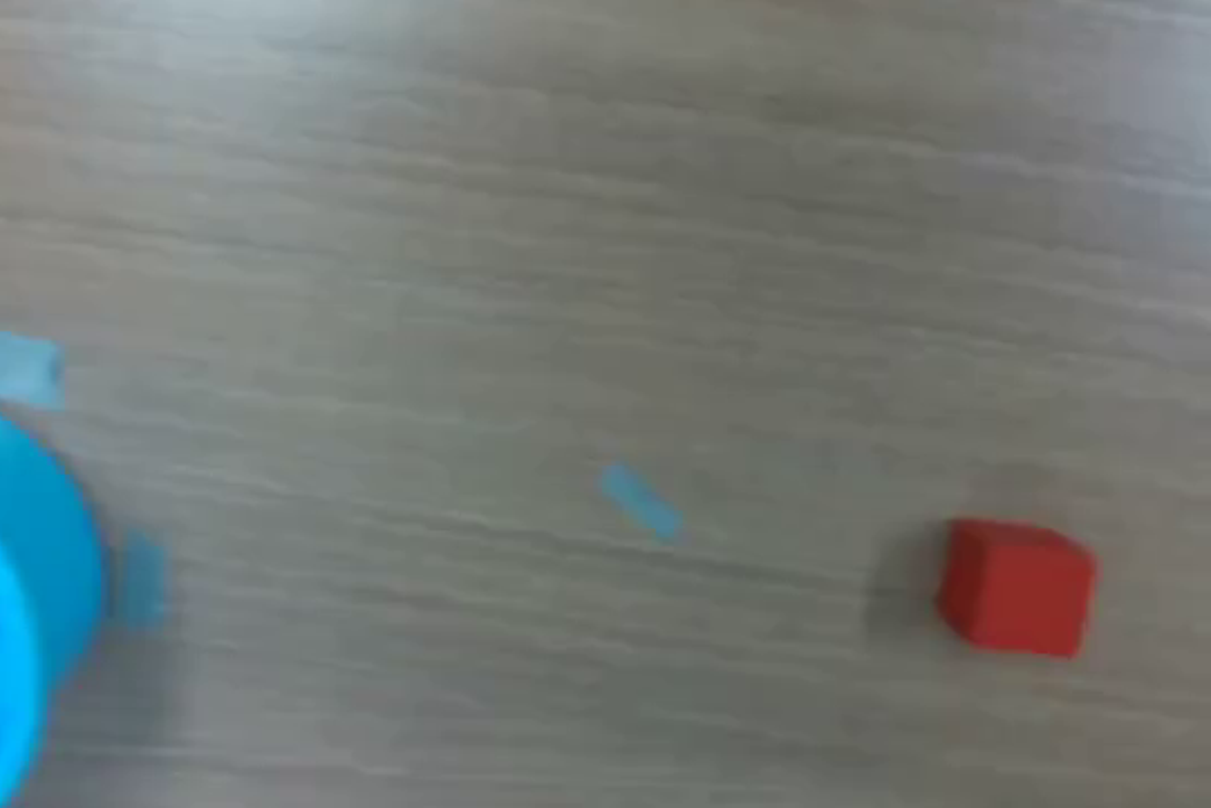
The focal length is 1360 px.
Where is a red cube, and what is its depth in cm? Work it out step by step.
Pixel: (1015, 594)
Endpoints: (944, 576), (1090, 600)
Size in the image = sqrt((1090 - 944)**2 + (600 - 576)**2) = 148 px
True size ~ 3.3 cm
Depth = focal length * true size / size in the image = 1360 * 3.3 / 148 = 30.3 cm
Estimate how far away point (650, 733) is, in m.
0.354
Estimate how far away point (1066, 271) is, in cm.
32.1
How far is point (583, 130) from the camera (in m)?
0.313
